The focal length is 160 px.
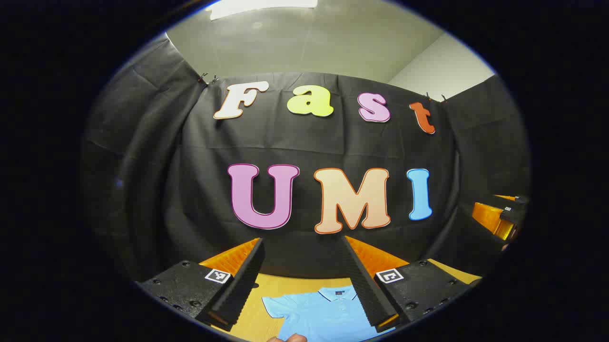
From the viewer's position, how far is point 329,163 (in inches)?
24.43

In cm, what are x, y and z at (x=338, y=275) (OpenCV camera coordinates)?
(15.8, 52.6, 53.5)

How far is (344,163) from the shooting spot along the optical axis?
623mm

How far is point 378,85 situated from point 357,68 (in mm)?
1749

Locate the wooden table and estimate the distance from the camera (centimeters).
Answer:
[278, 285], 49.4 centimeters

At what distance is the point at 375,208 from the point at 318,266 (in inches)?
14.72

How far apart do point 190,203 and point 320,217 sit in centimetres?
61.5

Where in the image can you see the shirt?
(321,314)

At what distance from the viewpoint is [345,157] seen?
633 millimetres

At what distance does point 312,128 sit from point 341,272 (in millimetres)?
773

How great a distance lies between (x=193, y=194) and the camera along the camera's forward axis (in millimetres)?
583

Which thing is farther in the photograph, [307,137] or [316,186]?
[307,137]

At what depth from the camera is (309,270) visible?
0.547 metres

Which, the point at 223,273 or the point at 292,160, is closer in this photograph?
the point at 223,273

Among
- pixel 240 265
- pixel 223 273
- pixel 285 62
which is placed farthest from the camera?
pixel 285 62

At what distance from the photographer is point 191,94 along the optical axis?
0.717 meters

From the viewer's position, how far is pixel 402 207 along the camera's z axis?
56.1 centimetres

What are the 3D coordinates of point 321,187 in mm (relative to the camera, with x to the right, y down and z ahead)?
(66, 60, 585)

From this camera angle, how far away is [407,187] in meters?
0.583
